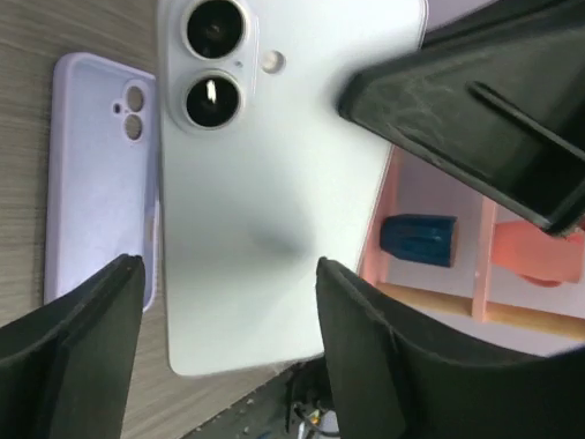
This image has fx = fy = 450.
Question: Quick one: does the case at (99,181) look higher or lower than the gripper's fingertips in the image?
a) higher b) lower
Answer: a

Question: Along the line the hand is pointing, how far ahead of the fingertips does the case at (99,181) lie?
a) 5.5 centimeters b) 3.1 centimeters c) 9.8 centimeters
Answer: c

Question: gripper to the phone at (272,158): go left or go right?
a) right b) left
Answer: a

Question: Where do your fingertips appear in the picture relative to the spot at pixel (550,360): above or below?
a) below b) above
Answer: b

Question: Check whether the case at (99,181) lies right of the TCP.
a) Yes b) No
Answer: b

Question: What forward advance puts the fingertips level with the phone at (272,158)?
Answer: 1.0 centimeters

